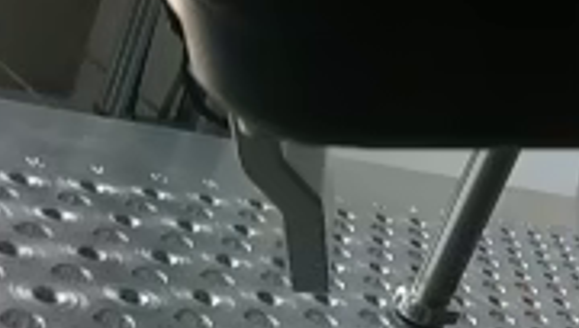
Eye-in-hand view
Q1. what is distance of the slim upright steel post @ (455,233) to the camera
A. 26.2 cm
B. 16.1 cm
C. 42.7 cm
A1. A

